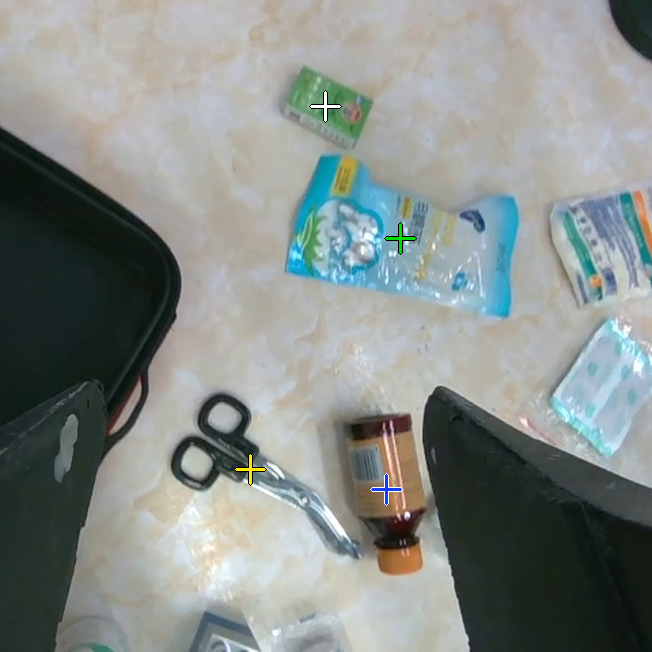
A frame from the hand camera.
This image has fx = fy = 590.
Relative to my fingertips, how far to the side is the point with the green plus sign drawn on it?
I'd say 0.099 meters to the right.

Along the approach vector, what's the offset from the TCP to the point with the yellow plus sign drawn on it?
Still 0.097 meters.

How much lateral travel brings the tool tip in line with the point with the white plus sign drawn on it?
For the point with the white plus sign drawn on it: 0.047 meters to the right.

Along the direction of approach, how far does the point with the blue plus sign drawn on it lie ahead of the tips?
That'd be 0.076 meters.

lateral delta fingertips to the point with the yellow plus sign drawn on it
Roughly 0.005 meters to the left.

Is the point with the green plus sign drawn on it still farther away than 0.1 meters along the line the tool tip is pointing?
Yep.

